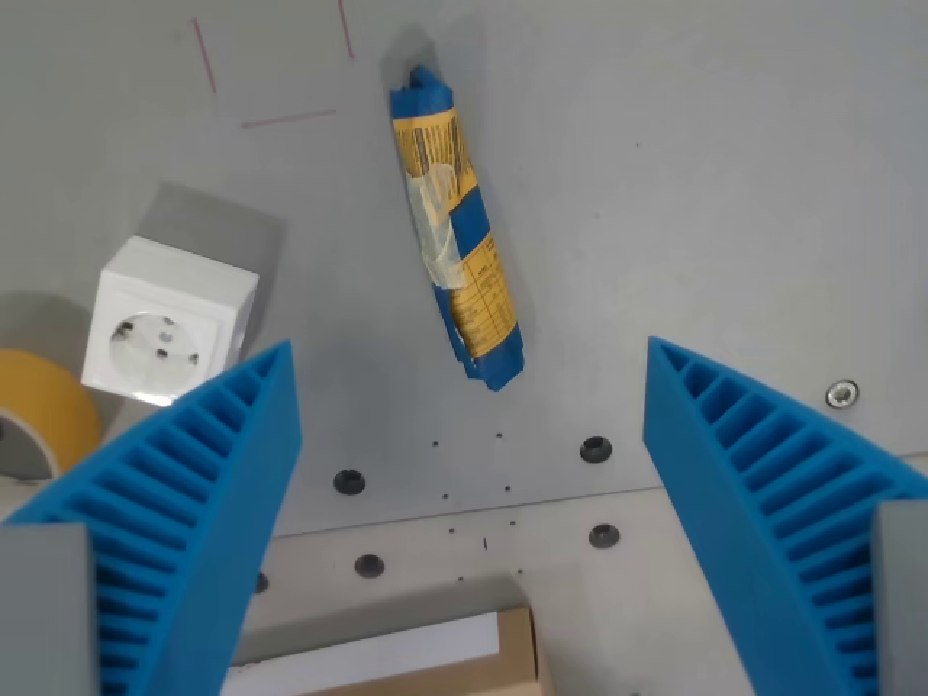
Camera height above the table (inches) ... 16.4
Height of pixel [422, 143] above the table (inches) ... 1.3
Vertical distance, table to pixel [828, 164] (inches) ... 0.0
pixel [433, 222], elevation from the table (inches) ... 1.4
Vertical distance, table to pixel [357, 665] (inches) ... 1.0
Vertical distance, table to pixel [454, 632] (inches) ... 0.6
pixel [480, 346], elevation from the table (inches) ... 1.3
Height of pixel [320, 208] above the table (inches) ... 0.0
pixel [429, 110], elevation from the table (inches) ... 1.3
